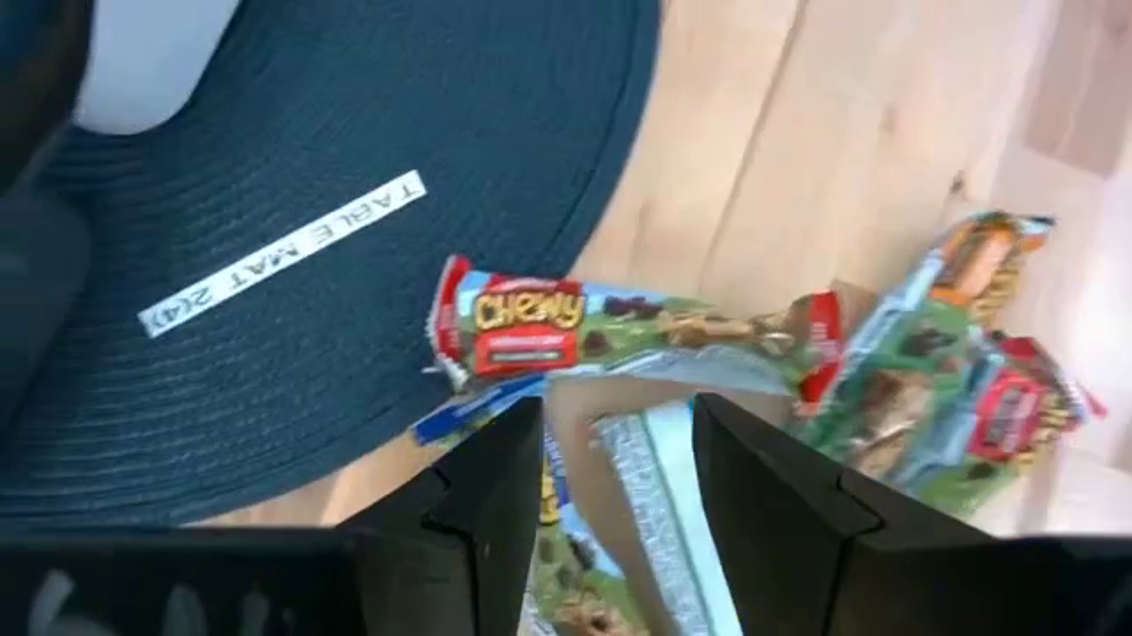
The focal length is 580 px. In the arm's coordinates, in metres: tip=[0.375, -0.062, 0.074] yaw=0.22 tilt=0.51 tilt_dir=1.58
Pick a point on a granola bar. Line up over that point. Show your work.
Granola bar: pixel (618, 333)
Where the gripper would land: (573, 416)
Gap right in the picture: about 0.010 m
Gap up in the picture: about 0.025 m
Picture right, in the arm's axes = (cos(yaw), sin(yaw)) = (cos(0.22), sin(0.22)) = (0.976, 0.218)
Picture up, in the arm's axes = (-sin(yaw), cos(yaw)) = (-0.218, 0.976)
Move = gap right * picture right + gap up * picture up = 0.010 * (0.976, 0.218) + 0.025 * (-0.218, 0.976) = (0.004, 0.027) m
Target = tip + move = (0.375, -0.062) + (0.004, 0.027) = (0.379, -0.035) m
Length of the move = sqrt(0.004^2 + 0.027^2) = 0.027 m
Lined up to begin with (within 0.02 m)? 0.027 >= 0.02, so no
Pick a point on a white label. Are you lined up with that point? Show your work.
White label: pixel (283, 253)
Where the gripper would land: (573, 416)
Gap right in the picture: about -0.094 m
Gap up in the picture: about 0.053 m
Picture right, in the arm's axes = (cos(yaw), sin(yaw)) = (cos(0.22), sin(0.22)) = (0.976, 0.218)
Picture up, in the arm's axes = (-sin(yaw), cos(yaw)) = (-0.218, 0.976)
Move = gap right * picture right + gap up * picture up = -0.094 * (0.976, 0.218) + 0.053 * (-0.218, 0.976) = (-0.103, 0.031) m
Target = tip + move = (0.375, -0.062) + (-0.103, 0.031) = (0.272, -0.031) m
Length of the move = sqrt((-0.103)^2 + 0.031^2) = 0.108 m
Lined up (within 0.02 m)? 0.108 >= 0.02, so no
